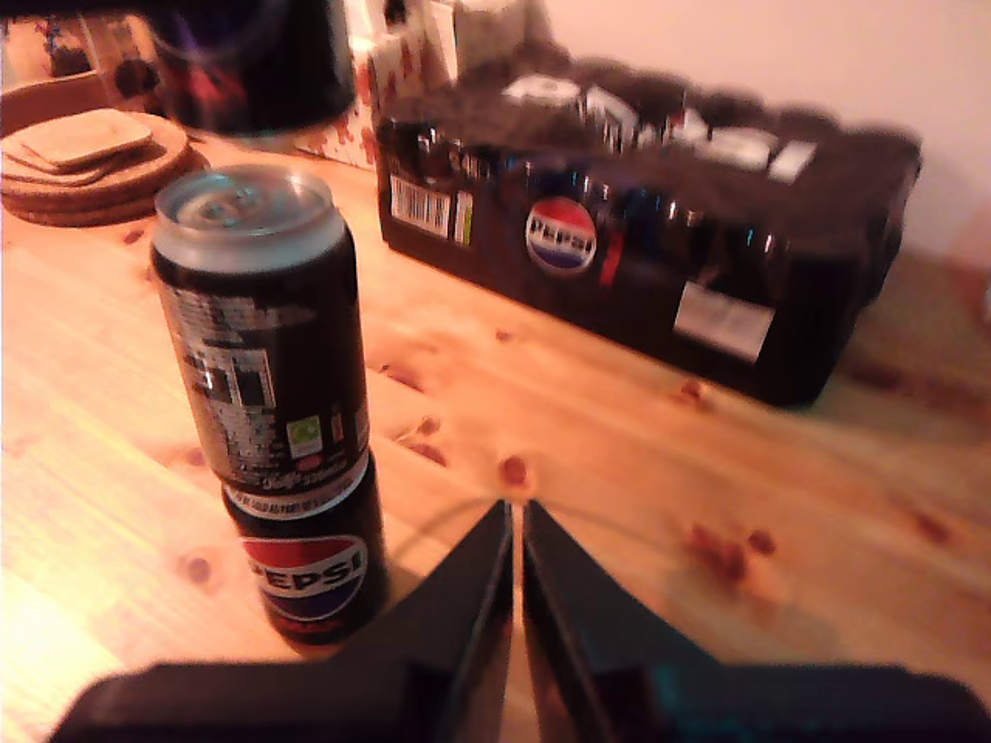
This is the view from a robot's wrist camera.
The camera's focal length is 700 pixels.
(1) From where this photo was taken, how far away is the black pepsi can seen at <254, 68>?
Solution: 22.0 cm
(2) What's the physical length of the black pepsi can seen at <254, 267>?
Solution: 11.8 cm
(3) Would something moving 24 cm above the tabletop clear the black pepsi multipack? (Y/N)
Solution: Y
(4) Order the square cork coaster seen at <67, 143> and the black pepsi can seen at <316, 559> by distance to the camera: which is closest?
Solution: the black pepsi can
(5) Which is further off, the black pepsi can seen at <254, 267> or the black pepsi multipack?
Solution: the black pepsi multipack
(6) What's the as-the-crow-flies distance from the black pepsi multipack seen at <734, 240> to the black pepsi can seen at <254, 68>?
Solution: 31.9 cm
